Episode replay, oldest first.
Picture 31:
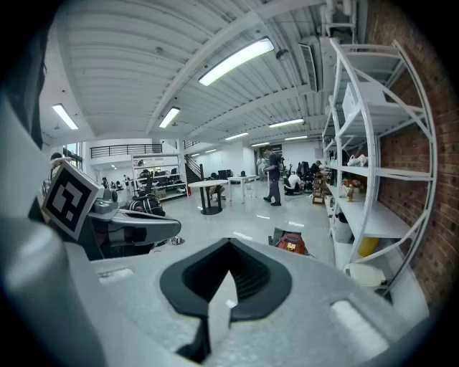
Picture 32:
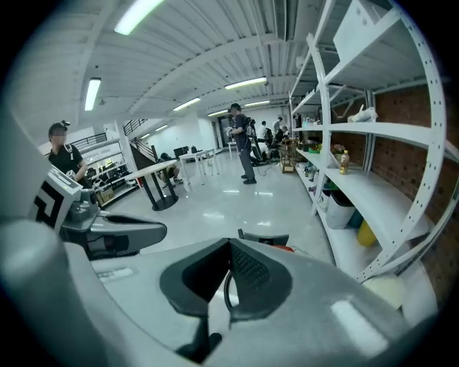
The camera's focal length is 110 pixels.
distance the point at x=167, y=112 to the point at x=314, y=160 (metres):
5.63
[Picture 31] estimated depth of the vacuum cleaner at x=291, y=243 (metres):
0.74
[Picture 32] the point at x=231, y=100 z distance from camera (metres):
4.52
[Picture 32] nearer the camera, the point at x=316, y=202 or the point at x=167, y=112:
point at x=316, y=202
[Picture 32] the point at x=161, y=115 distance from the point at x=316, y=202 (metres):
5.72
